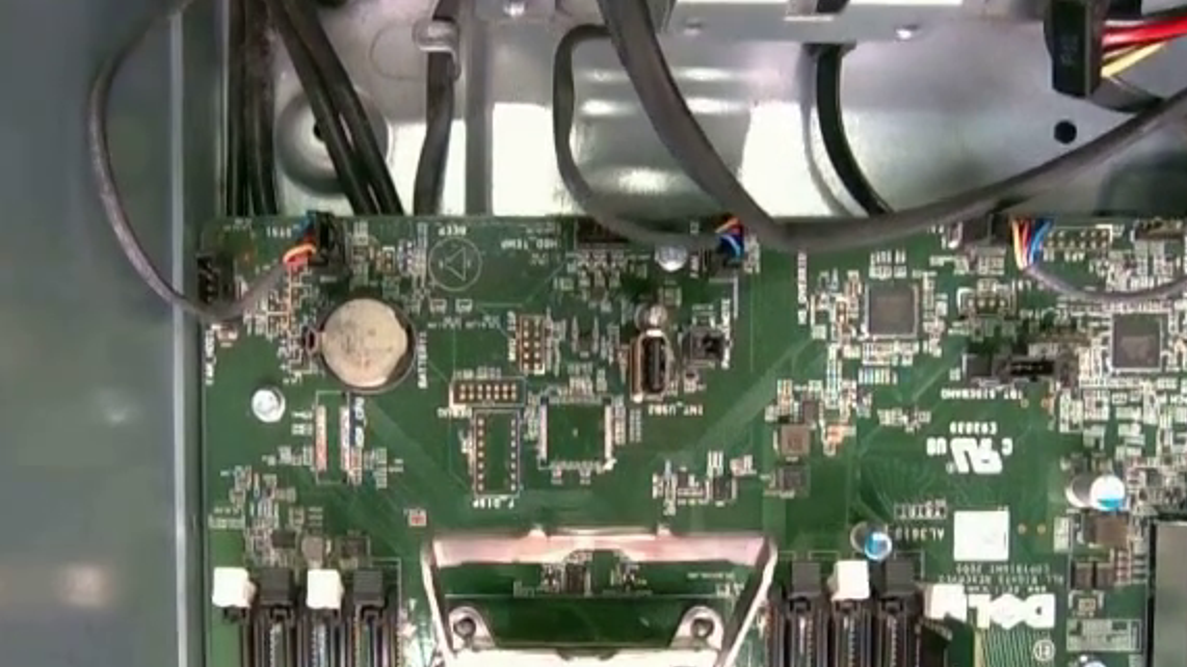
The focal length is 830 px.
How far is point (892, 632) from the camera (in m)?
0.19
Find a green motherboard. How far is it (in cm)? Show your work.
Location: (838, 505)
Opposite edges: (207, 566), (1157, 575)
Span in pixels = sqrt((1157 - 207)^2 + (575 - 566)^2) = 950 px
Actual span: about 22.6 cm
Distance = focal length * actual span / span in pixels = 830 * 22.6 / 950 = 19.7 cm
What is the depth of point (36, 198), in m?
0.14
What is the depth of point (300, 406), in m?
0.19
